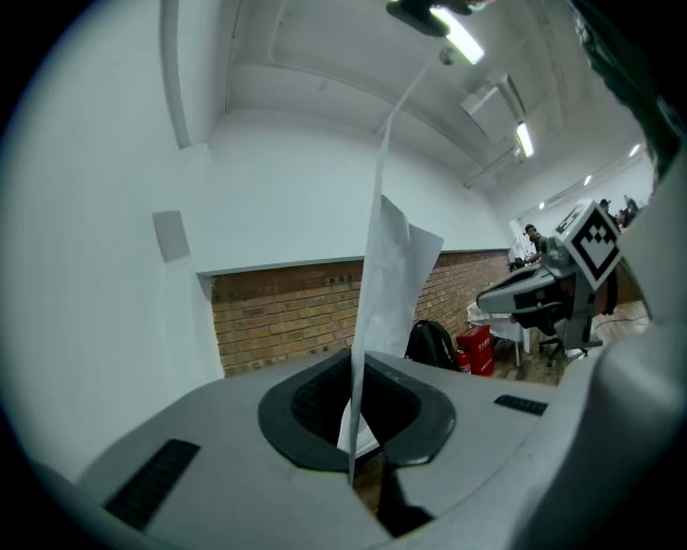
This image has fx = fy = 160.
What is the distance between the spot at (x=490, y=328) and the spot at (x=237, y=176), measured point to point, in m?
Around 2.54 m.
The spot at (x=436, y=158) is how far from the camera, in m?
Around 2.12 m.
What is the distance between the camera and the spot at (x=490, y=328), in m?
Around 1.30 m.
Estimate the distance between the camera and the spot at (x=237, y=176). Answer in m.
Around 0.84 m.
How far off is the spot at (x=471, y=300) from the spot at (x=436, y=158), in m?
Around 2.26 m.
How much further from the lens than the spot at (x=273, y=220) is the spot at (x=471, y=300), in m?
Around 0.80 m.
